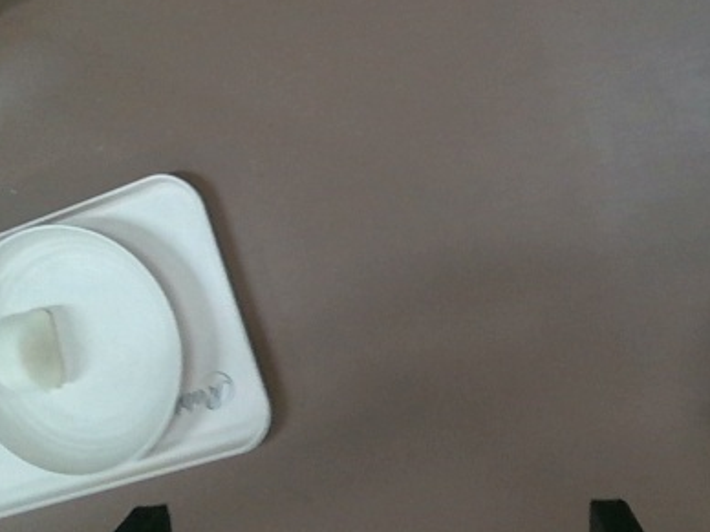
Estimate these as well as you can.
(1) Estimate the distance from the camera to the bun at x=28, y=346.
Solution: The bun at x=28, y=346 sits about 57 centimeters away.
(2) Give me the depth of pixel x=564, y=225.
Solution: About 47 centimeters.
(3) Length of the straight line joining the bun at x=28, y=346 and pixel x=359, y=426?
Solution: The distance is about 26 centimeters.
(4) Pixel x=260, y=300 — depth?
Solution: It's roughly 54 centimeters from the lens.
